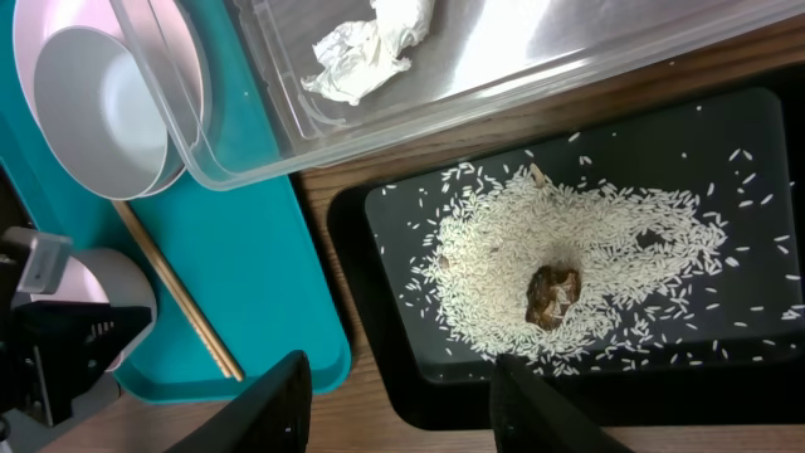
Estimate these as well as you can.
Q: How far left or right, up or down, and forward or back must the fingertips move to reach the black tray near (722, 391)? Use a full sentence.
A: The fingertips will meet the black tray after a gripper-frame move of 199 mm right, 126 mm down and 114 mm forward.
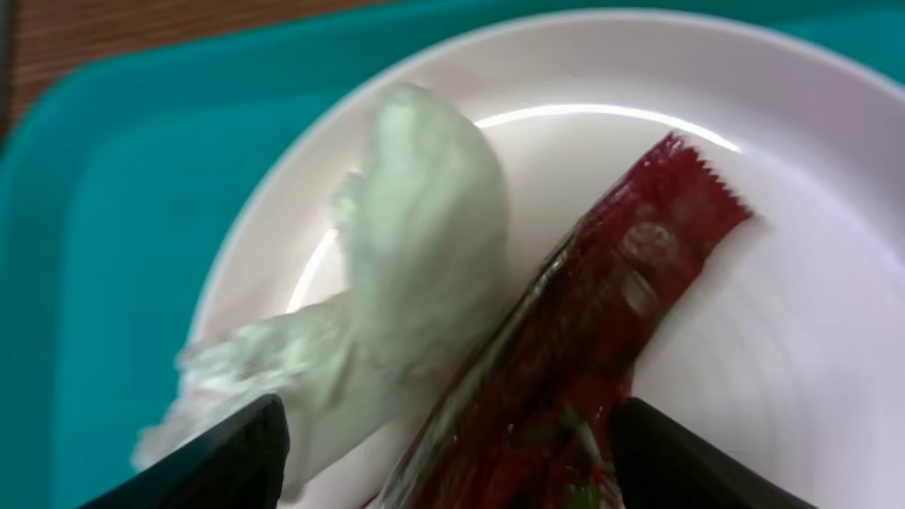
Q: How far left or right, up or down, and forward or back must the fingertips move to reach the white plate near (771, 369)? Use a full sentence.
A: The fingertips will meet the white plate after a gripper-frame move of 70 mm right, 7 mm up and 8 mm forward.
